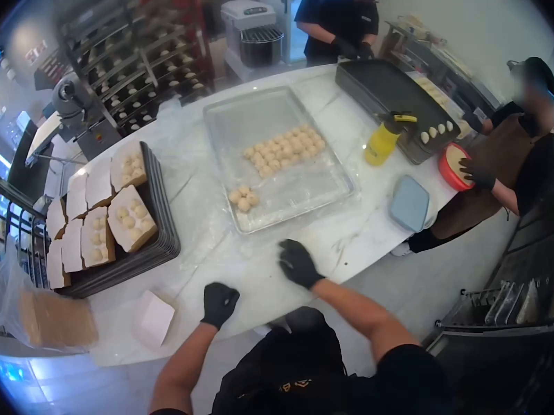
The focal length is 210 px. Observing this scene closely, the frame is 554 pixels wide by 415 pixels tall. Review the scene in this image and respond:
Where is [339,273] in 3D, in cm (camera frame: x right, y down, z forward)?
(18.8, 20.2, 60.4)

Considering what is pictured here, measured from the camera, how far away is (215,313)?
509mm

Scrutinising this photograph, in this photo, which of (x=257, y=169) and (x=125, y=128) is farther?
(x=125, y=128)

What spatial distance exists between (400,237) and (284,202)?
0.409 m

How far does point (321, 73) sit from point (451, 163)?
2.476 feet

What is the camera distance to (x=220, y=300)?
0.531 meters

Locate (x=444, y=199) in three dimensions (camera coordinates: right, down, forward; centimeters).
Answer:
(66.7, -2.6, 65.1)

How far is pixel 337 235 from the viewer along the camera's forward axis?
62.6 cm

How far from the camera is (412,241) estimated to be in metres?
1.111

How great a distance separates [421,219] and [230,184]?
669 mm

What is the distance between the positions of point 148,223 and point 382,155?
76.4 centimetres

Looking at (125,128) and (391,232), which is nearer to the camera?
(391,232)

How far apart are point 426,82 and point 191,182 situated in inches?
59.11

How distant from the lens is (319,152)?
0.702 meters

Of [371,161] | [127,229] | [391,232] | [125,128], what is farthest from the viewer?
[125,128]

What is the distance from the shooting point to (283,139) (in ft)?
2.360

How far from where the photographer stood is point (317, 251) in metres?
0.613

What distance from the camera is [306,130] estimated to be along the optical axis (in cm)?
73.4

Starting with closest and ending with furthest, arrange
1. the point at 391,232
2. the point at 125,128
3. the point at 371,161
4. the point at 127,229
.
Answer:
the point at 127,229 < the point at 391,232 < the point at 371,161 < the point at 125,128

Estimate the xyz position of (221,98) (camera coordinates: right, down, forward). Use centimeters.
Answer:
(-24.0, -46.9, 80.5)

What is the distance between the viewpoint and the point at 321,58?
3.550 feet

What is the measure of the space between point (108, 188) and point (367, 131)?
1006mm

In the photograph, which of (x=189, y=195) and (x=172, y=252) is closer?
(x=172, y=252)
